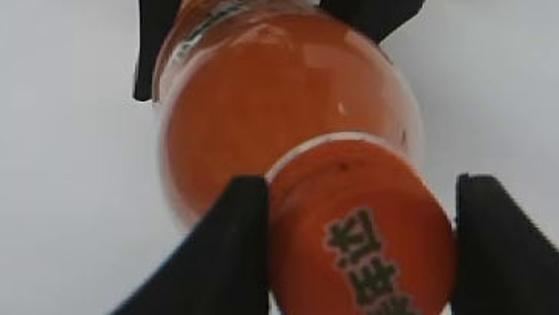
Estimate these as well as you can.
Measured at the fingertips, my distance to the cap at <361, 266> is 0.3 in.
